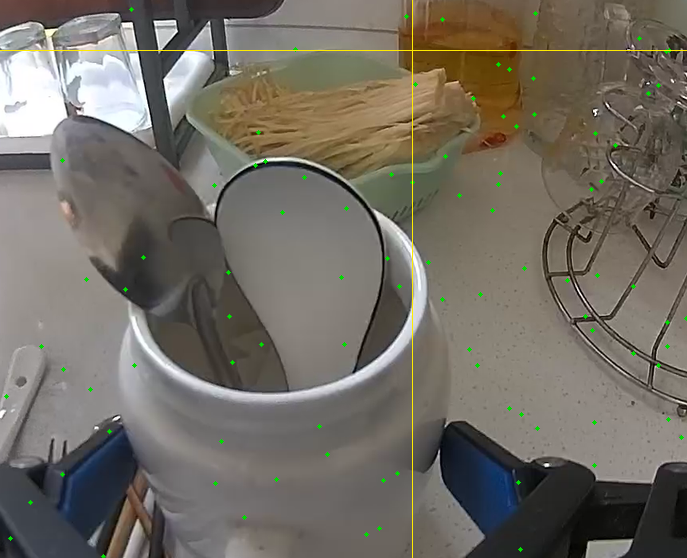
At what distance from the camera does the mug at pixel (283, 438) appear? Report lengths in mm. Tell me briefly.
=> Roughly 96mm.
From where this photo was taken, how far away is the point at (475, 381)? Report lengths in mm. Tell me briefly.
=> I'd estimate 265mm.
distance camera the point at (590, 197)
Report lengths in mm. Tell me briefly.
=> 363mm from the camera.
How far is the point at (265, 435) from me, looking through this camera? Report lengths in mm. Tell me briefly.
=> The point at (265, 435) sits about 95mm away.
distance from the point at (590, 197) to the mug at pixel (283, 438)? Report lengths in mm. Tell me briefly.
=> ~329mm
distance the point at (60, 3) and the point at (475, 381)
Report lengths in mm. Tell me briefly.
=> My estimate is 400mm.
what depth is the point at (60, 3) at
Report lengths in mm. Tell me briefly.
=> The depth is 383mm.
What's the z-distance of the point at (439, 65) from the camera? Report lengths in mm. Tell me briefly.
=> Its depth is about 370mm.
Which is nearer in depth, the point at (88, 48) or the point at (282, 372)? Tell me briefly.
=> It's the point at (282, 372).
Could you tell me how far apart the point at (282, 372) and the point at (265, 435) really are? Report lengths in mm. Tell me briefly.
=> approx 35mm
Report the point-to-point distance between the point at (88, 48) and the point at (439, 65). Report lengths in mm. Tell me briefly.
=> About 242mm apart.
